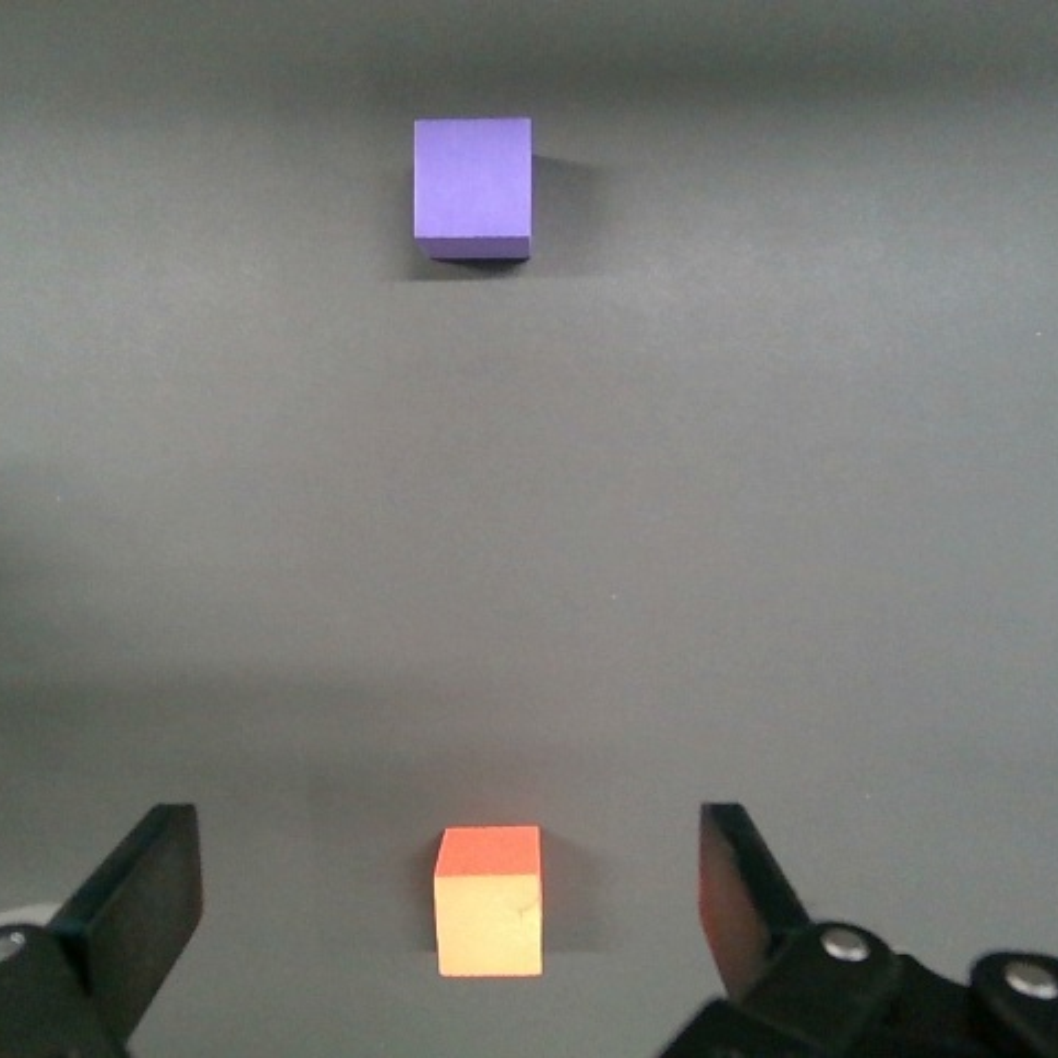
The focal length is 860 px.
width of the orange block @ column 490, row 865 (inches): 2.4
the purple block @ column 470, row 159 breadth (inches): 2.4
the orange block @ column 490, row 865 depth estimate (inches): 20.0
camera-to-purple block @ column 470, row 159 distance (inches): 17.7
